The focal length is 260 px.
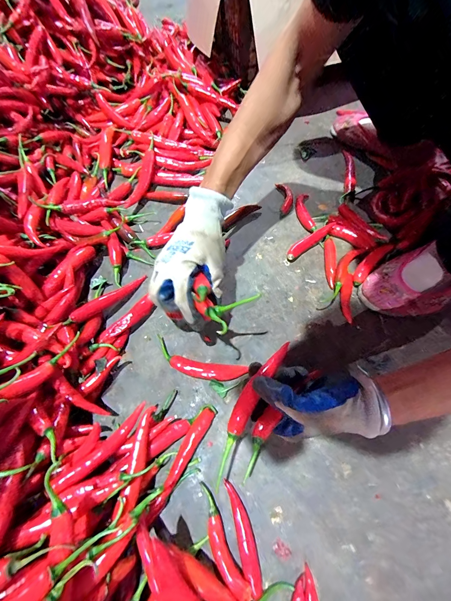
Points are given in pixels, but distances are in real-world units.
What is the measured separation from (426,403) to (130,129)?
0.66m

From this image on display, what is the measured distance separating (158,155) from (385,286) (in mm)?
475

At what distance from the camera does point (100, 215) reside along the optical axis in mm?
448

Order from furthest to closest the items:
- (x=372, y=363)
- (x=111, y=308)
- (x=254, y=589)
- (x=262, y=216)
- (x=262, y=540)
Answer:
1. (x=262, y=216)
2. (x=111, y=308)
3. (x=372, y=363)
4. (x=262, y=540)
5. (x=254, y=589)

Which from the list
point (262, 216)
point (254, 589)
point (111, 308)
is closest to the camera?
point (254, 589)

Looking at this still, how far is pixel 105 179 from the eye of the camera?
52.1cm

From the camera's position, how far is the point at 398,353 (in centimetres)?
38.2

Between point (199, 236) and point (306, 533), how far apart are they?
1.172ft

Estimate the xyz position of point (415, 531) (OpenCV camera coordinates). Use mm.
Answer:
(213, 259, 295)

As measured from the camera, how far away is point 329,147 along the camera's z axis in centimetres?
58.0

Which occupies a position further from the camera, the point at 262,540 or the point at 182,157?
the point at 182,157

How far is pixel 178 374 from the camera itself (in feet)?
1.22

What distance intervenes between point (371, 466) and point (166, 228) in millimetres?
458

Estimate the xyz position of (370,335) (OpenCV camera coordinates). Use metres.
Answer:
(0.218, 0.053, 0.395)

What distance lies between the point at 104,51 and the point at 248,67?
0.33m

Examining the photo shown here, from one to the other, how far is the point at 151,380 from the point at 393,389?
297 millimetres

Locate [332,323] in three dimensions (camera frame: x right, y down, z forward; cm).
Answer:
(16.4, 3.5, 40.5)

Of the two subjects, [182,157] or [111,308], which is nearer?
[111,308]

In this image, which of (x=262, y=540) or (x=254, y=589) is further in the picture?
(x=262, y=540)

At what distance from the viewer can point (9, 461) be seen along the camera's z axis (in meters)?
0.26

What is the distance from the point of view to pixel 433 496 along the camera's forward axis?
0.31 m

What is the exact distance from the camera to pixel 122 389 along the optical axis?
36.5 cm

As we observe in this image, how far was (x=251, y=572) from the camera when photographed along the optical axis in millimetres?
270
